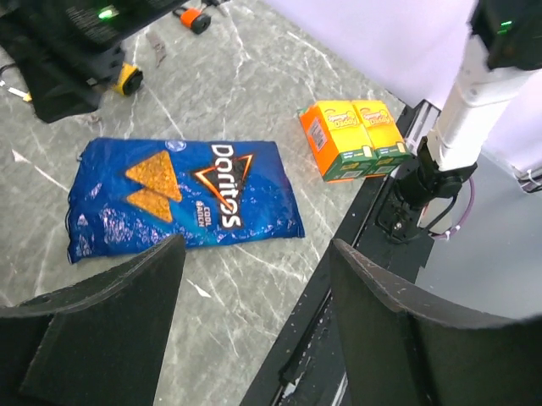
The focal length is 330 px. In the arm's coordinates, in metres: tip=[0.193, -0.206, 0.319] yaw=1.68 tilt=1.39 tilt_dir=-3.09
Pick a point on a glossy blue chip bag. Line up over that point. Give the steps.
Glossy blue chip bag: at (141, 190)
Spot straight below the gripper: (191, 333)
Gap right in the picture ≈ -0.087 m
Gap up in the picture ≈ 0.163 m
Picture right, in the arm's axes = (cos(yaw), sin(yaw)) = (cos(1.68), sin(1.68)) = (-0.109, 0.994)
Picture up, in the arm's axes = (-sin(yaw), cos(yaw)) = (-0.994, -0.109)
Move = gap right * picture right + gap up * picture up = -0.087 * (-0.109, 0.994) + 0.163 * (-0.994, -0.109) = (-0.153, -0.104) m
New position = tip + move = (0.193, -0.206) + (-0.153, -0.104) = (0.040, -0.310) m
Distance to move = sqrt((-0.153)^2 + (-0.104)^2) = 0.185 m
Already lined up (within 0.02 m)? 0.185 >= 0.02, so no
